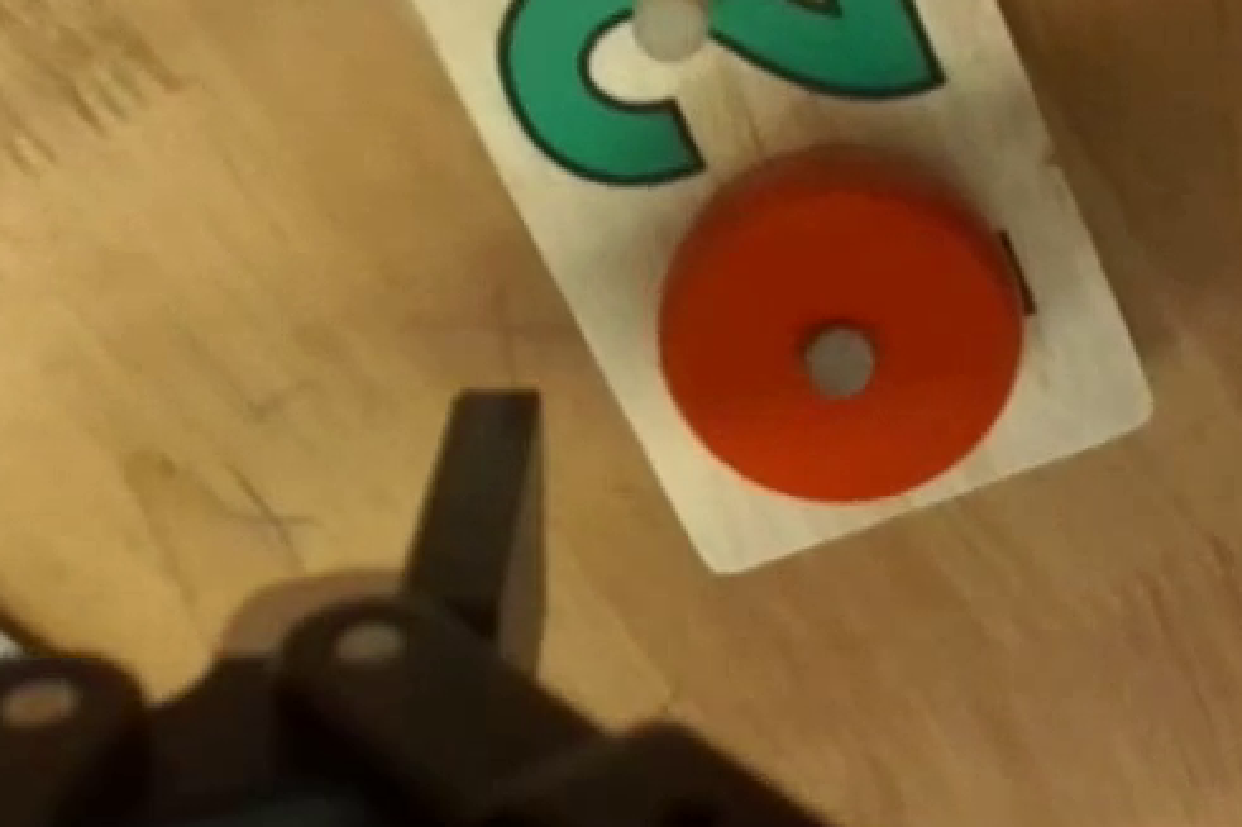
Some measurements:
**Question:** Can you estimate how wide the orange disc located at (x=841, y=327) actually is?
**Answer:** Best guess: 3.5 cm.

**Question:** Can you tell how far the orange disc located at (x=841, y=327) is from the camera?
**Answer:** About 18.0 cm.

